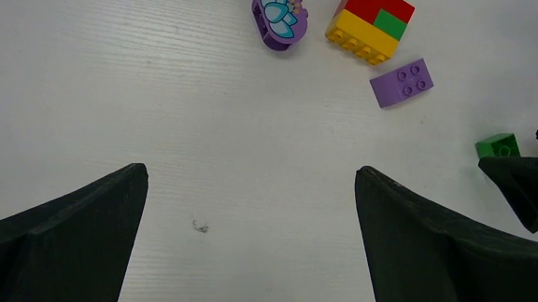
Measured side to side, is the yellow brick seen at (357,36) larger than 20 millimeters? yes
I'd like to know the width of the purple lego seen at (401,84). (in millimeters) Maybe 30 millimeters.
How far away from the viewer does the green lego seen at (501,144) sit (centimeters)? Roughly 37.9 centimeters.
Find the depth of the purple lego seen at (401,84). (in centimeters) About 35.8 centimeters from the camera.
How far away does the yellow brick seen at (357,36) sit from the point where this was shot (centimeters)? Roughly 34.0 centimeters from the viewpoint.
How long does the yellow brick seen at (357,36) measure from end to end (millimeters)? It's about 66 millimeters long.
